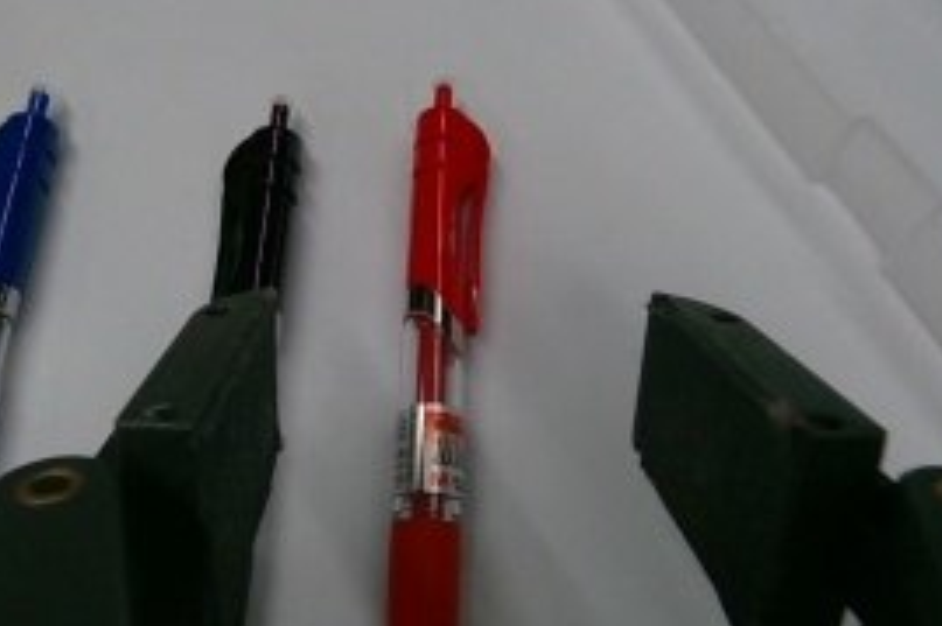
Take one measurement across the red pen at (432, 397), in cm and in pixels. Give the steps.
Actual span ≈ 1.1 cm
Opposite edges: (402, 396), (462, 399)
Span in the image = √((462 - 402)² + (399 - 396)²) = 60 px
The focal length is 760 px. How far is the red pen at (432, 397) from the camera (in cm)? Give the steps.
Depth = focal length · actual span / span in the image = 760 · 1.1 / 60 = 13.9 cm
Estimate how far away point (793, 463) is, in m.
0.07
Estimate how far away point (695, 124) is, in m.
0.17
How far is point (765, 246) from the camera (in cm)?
15.5
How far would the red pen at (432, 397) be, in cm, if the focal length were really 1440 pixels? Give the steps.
Depth = focal length · actual span / span in the image = 1440 · 1.1 / 60 = 26.4 cm
